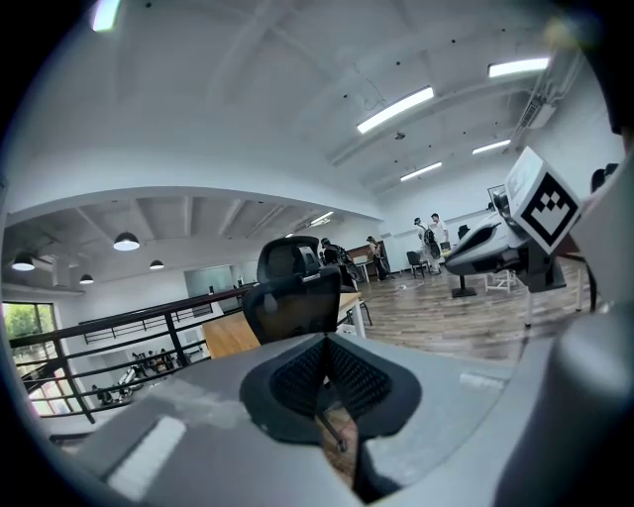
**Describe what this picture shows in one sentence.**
A fisheye view from a gripper shows a bright white-walled room with a wood-look floor, a black mesh office chair, a dark railing on the left, a few people in the background and a black-and-white square marker on a device at the right.

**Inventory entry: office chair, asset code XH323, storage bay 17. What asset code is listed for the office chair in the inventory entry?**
The asset code listed for the office chair is XH323.

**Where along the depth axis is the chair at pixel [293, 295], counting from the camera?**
The camera is 0.6 metres from the chair at pixel [293, 295].

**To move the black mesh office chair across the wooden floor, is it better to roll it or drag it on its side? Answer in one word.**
Roll

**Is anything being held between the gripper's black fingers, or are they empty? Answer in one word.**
Empty

